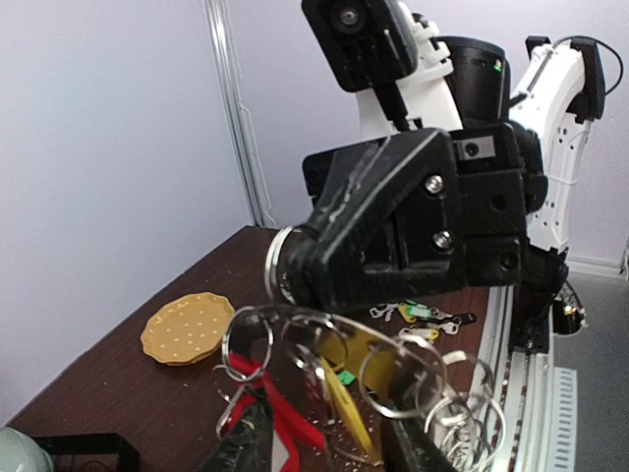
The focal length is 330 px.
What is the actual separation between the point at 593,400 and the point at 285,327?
0.500m

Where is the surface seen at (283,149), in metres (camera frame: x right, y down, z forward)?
(-0.110, -0.258, 0.862)

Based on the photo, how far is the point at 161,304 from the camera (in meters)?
0.690

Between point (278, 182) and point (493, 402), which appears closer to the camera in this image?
point (493, 402)

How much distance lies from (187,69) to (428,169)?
828mm

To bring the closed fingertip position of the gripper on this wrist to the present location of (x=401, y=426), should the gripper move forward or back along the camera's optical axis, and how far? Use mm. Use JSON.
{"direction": "back", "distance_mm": 19}

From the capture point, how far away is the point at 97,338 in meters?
0.593

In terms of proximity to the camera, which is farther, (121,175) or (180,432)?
(121,175)

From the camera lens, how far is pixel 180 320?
61.4 cm

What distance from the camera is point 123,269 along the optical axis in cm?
64.7

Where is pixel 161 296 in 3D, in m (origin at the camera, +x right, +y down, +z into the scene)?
(-0.386, 0.120, 0.716)

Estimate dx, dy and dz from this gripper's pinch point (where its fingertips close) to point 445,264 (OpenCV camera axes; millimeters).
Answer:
(45, -46, 25)

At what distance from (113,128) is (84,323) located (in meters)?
0.419

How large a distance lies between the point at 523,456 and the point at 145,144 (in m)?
0.891

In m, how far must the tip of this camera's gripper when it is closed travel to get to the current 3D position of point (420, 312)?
0.489

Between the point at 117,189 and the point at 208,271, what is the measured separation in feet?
0.984

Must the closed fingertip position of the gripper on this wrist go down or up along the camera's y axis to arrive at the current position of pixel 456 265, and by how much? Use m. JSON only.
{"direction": "up", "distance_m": 0.044}

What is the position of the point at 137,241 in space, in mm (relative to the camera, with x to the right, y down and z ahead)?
(-427, -10, 673)

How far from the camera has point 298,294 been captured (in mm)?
80

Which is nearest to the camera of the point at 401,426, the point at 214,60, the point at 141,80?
the point at 401,426

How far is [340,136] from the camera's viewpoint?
76.1 centimetres

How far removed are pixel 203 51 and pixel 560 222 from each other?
2.911ft

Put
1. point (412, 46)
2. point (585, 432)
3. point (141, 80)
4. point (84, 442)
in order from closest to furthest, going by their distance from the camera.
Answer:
point (412, 46)
point (585, 432)
point (84, 442)
point (141, 80)

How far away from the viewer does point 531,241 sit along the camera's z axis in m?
0.414

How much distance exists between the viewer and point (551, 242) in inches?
15.42

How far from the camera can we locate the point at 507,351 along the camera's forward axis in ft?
1.475
